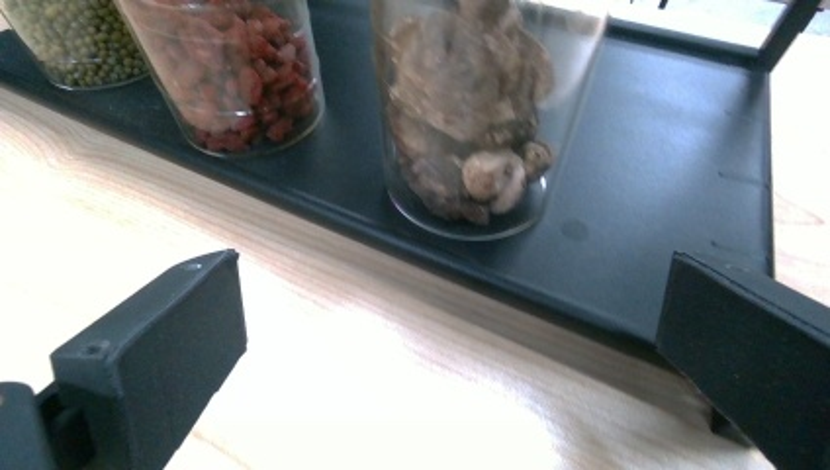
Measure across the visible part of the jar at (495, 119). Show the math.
Physical span ≈ 6.2 cm
Edge pixels: (382, 119), (576, 119)
Span in pixels = 576 - 382 = 194 px
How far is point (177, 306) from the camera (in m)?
0.067
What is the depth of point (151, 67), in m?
0.158
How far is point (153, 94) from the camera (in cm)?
20.9
